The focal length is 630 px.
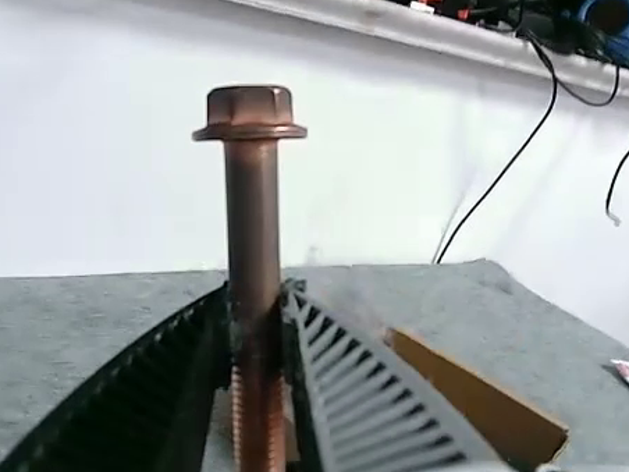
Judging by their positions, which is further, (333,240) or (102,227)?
(333,240)

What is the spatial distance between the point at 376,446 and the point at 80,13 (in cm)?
49.2

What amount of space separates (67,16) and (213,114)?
431 millimetres

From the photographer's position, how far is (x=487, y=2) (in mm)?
792

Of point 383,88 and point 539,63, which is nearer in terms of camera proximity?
point 383,88

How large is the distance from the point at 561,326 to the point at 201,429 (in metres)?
0.775

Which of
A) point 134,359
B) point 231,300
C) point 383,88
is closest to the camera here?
point 134,359

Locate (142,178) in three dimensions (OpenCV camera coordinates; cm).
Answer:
(-16.0, -5.3, 57.3)

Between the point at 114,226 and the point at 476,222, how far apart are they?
19.28 inches

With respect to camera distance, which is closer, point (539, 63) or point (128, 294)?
point (128, 294)

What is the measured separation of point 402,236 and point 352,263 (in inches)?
3.10

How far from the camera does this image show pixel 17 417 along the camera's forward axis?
38.1cm

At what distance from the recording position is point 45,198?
0.528 m

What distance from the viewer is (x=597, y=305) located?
45.12 inches

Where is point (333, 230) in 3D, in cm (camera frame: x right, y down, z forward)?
(2.2, -0.7, 73.6)

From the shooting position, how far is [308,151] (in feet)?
2.201

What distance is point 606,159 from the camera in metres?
0.972

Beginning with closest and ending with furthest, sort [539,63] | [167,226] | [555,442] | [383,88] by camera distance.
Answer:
[555,442] → [167,226] → [383,88] → [539,63]

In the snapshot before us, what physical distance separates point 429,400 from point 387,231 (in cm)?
69.8

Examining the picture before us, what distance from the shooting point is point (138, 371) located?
10.4 cm

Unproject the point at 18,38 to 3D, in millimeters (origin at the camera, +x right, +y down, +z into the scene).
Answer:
(-230, -154, 468)

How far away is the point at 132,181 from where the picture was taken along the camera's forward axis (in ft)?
1.866

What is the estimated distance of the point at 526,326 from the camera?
2.557 ft
